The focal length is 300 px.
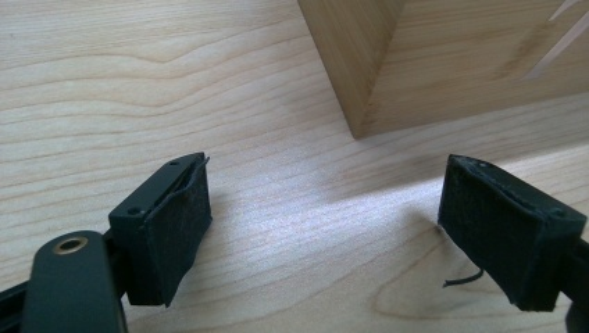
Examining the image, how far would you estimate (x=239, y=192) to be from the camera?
4.24 inches

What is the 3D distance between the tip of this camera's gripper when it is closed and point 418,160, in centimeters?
3.9

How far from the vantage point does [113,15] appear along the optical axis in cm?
14.7

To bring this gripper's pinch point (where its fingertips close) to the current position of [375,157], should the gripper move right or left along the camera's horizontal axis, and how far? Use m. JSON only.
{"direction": "right", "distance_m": 0.021}

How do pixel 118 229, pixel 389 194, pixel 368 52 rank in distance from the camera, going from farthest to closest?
pixel 389 194
pixel 368 52
pixel 118 229

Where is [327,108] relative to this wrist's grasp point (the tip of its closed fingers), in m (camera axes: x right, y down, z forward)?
(0.004, -0.031, 0.012)

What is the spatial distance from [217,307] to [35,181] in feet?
0.264

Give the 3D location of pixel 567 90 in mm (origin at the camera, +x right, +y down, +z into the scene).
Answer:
(116, -32, 128)

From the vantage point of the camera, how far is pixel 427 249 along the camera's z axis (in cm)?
10.0

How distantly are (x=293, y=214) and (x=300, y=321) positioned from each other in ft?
0.109

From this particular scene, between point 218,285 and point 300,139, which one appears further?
point 300,139

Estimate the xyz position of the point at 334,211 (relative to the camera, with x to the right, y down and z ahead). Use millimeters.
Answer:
(14, 16, 105)

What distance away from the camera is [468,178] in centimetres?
7.8

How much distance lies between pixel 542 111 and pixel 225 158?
0.133 m

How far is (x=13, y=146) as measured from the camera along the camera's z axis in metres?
0.113

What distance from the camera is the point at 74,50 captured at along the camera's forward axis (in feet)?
0.446

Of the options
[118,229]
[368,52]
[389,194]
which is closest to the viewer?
[118,229]

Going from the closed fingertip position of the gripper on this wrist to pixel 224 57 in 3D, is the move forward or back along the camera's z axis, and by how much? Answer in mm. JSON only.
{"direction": "forward", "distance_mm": 23}

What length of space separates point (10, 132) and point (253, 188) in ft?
0.319

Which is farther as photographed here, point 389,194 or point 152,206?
point 389,194

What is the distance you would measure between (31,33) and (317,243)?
6.36 inches

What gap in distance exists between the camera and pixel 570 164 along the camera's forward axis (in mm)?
116

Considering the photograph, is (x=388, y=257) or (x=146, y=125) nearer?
(x=388, y=257)

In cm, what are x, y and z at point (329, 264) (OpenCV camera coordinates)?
(1.1, 3.1, 9.7)

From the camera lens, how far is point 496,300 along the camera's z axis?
0.093 m

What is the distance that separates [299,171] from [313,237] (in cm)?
2.5

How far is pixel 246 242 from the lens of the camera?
10.0 centimetres
